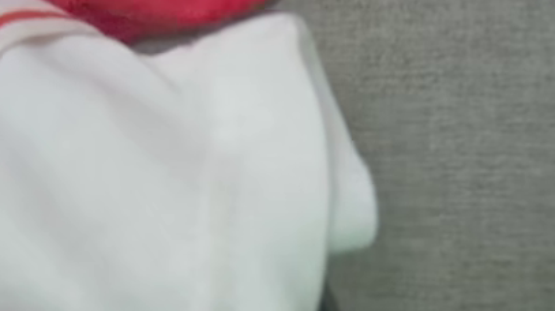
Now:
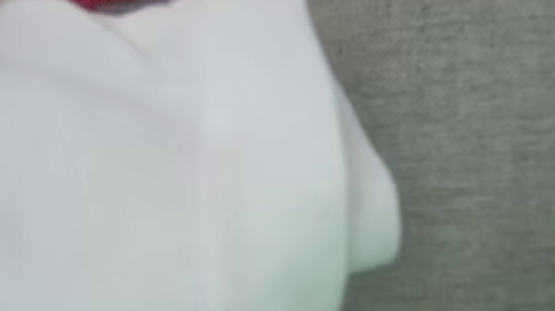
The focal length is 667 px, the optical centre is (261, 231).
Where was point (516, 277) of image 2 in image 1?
[468, 282]
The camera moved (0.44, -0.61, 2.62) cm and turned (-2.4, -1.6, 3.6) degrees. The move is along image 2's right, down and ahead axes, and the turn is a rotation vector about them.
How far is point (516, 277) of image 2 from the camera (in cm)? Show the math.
In image 1: (468, 282)
Lens distortion: small
Corrected for the turn = (468, 282) rotated by (2.4, 1.6, -3.6) degrees = (490, 241)
Disparity in y = 241 − 277 = -36 px
Pixels from centre = 241 − 231 = 10 px
Depth = (focal length × move down − pixels from centre × move ahead) / disparity = (667 × (-0.61) − 10 × 2.62) / (-36) = (-406.87 − 26.2) / (-36) = -433.07 / (-36) = 12.0 cm
